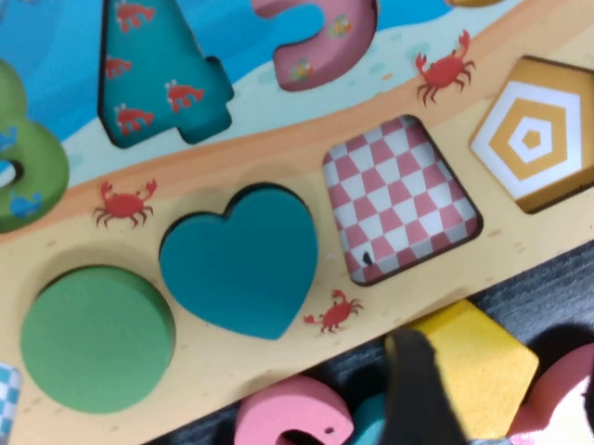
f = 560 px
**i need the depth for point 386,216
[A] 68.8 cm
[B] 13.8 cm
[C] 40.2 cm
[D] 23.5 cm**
B

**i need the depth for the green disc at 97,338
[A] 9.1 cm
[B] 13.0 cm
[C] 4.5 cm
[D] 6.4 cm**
B

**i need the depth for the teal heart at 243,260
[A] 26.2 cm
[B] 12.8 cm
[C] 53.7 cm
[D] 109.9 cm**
B

